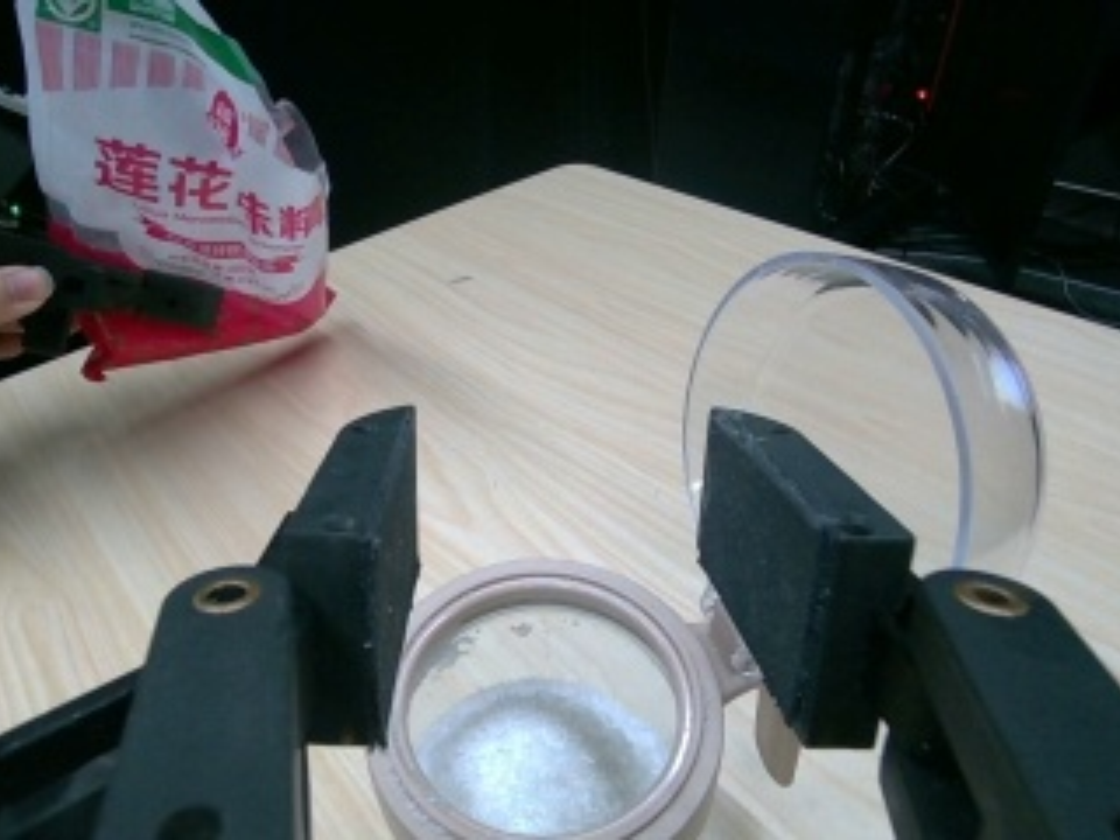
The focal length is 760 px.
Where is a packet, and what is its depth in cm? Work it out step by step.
Position in the image: (180, 166)
Endpoints: (48, 193), (311, 134)
Size in pixels = sqrt((311 - 48)^2 + (193 - 134)^2) = 270 px
Actual size: about 11.3 cm
Distance from the camera = focal length * actual size / size in pixels = 760 * 11.3 / 270 = 31.8 cm
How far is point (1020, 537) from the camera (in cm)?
11.4
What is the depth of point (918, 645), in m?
0.067
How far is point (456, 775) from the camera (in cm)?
16.9
